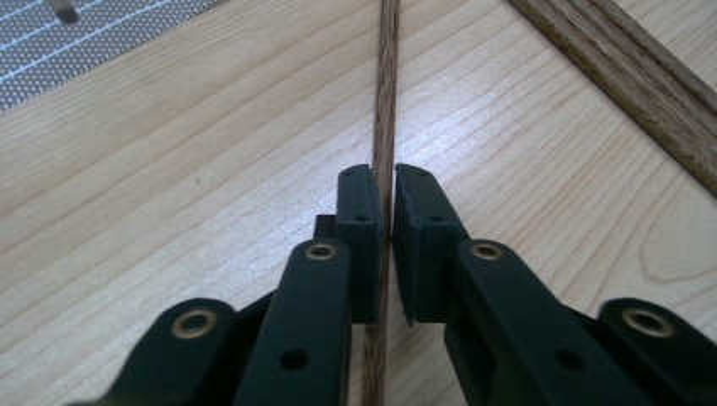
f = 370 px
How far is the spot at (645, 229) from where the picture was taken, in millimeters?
Somewhere near 114 mm.
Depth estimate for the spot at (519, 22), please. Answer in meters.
Roughly 0.139 m from the viewpoint.
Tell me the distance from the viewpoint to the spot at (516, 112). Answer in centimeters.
12.7 cm or so.
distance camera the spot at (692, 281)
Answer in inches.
I'd estimate 4.3 in.
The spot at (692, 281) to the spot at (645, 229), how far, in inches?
It comes to 0.8 in.
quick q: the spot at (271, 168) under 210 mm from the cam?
Yes
